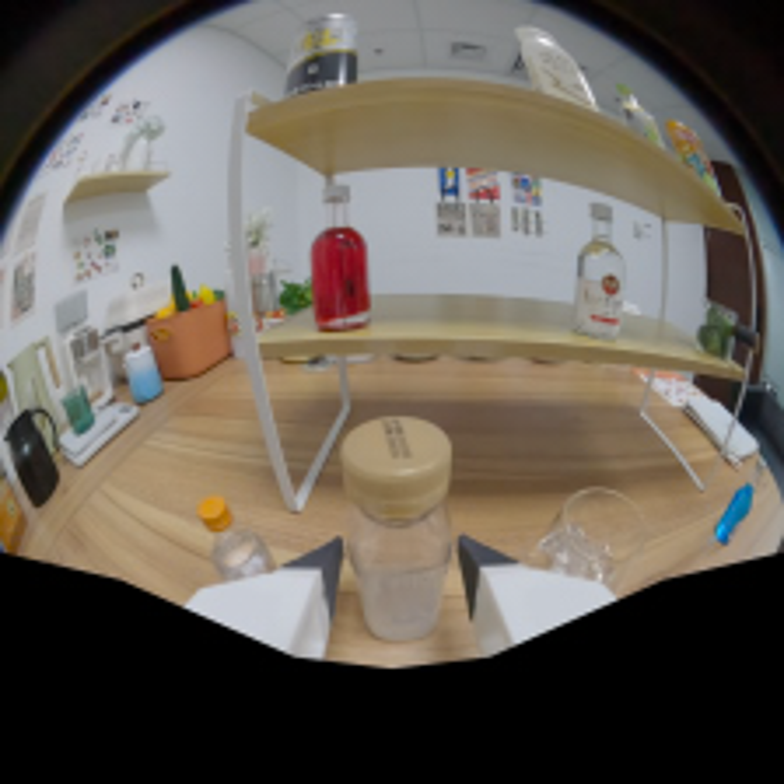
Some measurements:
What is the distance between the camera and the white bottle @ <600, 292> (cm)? 15.9 centimeters
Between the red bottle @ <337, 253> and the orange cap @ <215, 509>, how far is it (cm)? 16.3 centimeters
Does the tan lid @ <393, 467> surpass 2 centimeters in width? yes
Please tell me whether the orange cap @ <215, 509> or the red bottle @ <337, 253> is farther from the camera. the red bottle
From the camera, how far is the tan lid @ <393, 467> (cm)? 8.9 centimeters
